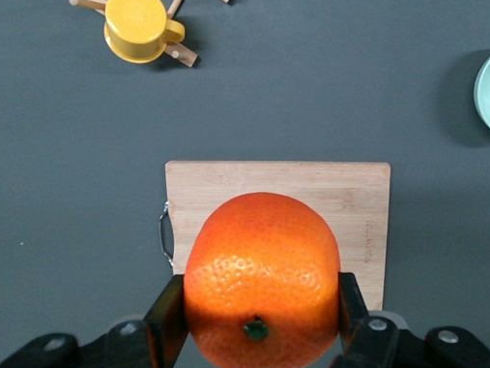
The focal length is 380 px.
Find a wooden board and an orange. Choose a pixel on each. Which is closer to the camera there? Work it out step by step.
Wooden board: pixel (348, 192), depth ≈ 54.8 cm
Orange: pixel (264, 264), depth ≈ 12.7 cm
Compare the depths: 12.7 < 54.8
Closer to the camera: orange
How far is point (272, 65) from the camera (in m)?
0.530
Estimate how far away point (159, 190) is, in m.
0.577
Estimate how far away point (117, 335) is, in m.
0.111
